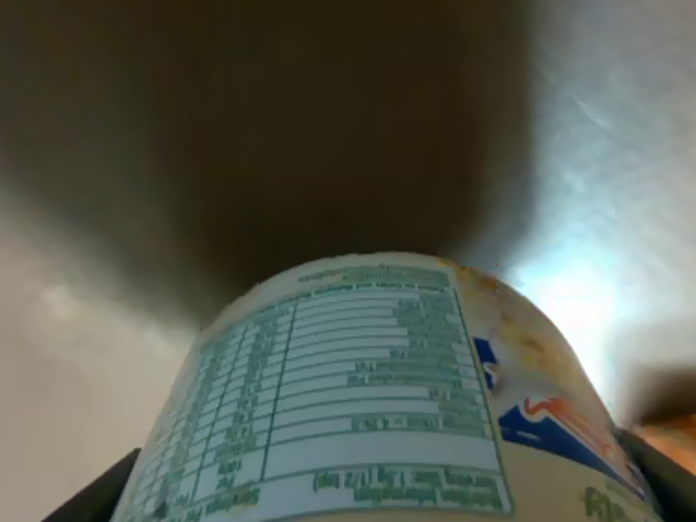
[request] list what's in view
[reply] pale container with printed label, dark gripper parts, an orange bit at the right edge
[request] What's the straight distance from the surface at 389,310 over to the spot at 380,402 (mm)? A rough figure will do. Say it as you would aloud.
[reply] fifteen millimetres
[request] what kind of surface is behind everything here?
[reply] a shiny greyish surface, partly in shadow
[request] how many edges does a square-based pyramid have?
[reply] eight
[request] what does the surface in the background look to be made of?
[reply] It looks like shiny, lightly scratched metal.
